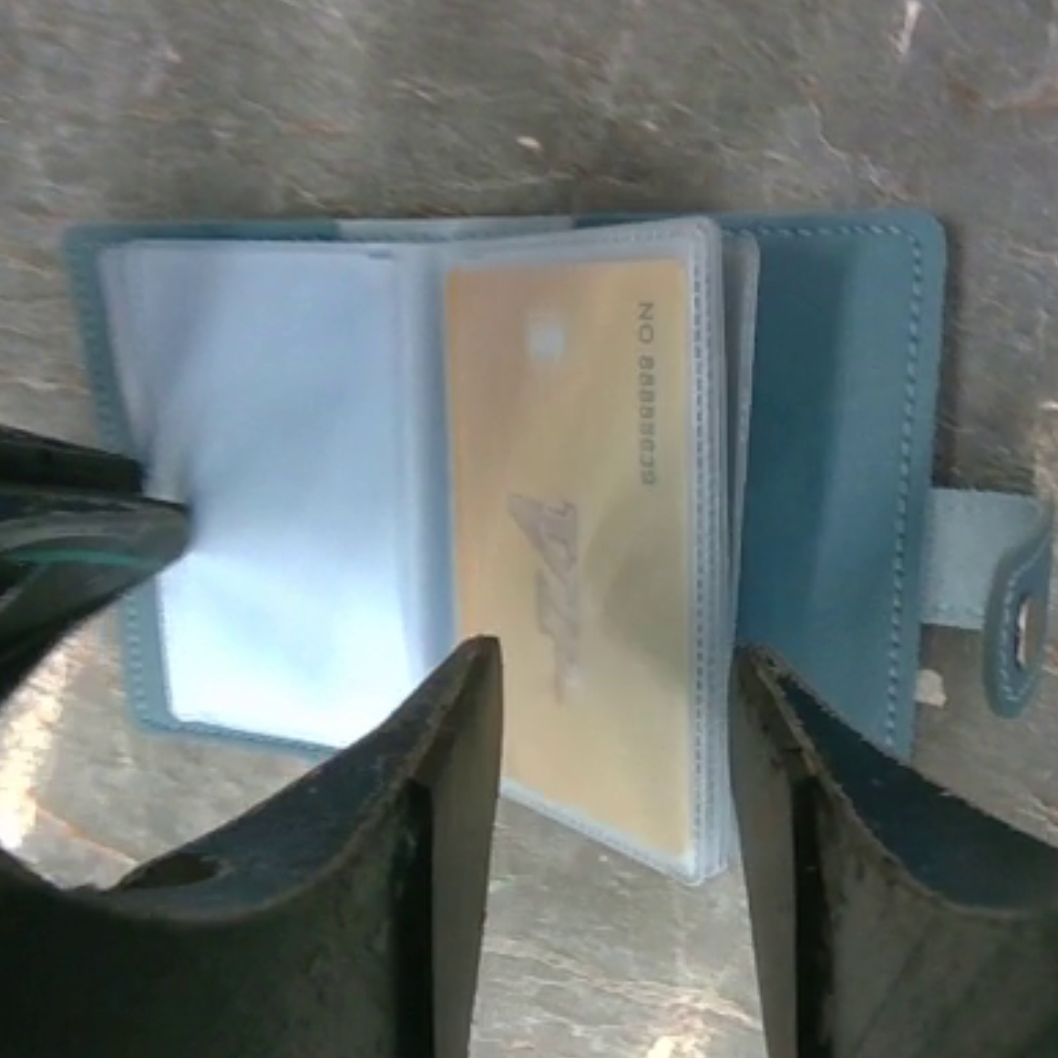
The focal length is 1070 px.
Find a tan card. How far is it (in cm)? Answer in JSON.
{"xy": [567, 356], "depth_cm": 16.1}
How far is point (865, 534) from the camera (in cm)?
17.5
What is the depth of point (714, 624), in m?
0.152
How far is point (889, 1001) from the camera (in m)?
0.063
